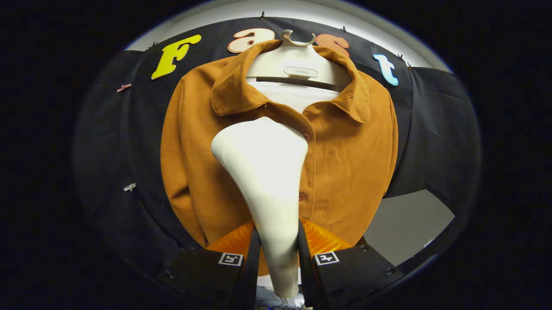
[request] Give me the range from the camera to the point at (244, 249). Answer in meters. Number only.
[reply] 0.079
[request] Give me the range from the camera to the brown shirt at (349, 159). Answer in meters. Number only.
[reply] 0.191
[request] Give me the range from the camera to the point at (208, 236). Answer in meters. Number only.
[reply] 0.203
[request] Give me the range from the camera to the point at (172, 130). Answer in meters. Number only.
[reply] 0.171
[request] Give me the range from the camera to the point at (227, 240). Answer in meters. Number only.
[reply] 0.090
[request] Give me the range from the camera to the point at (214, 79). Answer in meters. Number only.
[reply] 0.152
